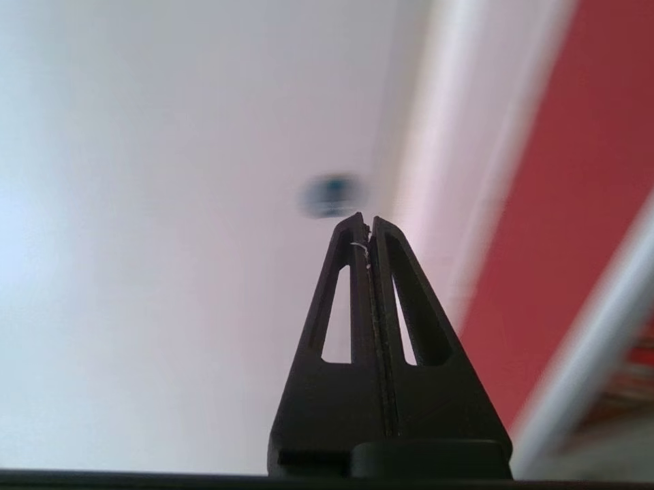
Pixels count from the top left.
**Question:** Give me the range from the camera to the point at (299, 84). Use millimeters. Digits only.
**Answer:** 407

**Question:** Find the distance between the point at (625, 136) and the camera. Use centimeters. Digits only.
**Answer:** 34.1

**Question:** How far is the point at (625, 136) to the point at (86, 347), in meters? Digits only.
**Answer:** 0.558

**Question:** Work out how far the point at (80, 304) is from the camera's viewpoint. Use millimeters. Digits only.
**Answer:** 460

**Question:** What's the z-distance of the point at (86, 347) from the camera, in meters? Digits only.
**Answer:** 0.494

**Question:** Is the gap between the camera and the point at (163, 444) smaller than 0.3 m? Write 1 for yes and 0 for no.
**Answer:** 0

